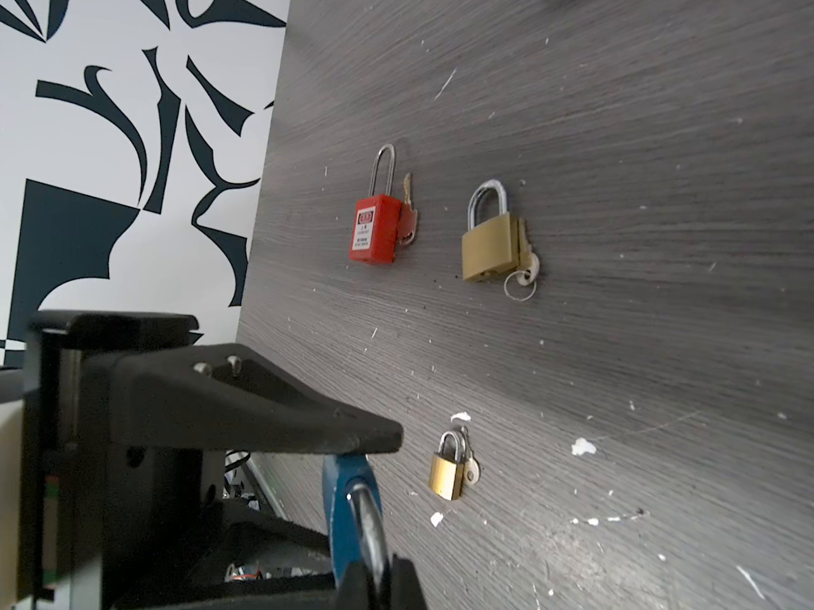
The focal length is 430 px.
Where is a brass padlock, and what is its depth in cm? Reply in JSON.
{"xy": [492, 240], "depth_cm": 23.3}
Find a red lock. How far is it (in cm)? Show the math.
Position in the image: (382, 213)
Edge pixels: (378, 263), (395, 152)
Size in pixels = √((395 − 378)² + (263 − 152)²) = 112 px
Physical size ≈ 8.3 cm
Distance = focal length × physical size / size in pixels = 430 × 8.3 / 112 = 31.9 cm
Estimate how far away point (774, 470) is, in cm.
13.5
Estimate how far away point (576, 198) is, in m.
0.205
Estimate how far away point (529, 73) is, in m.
0.238
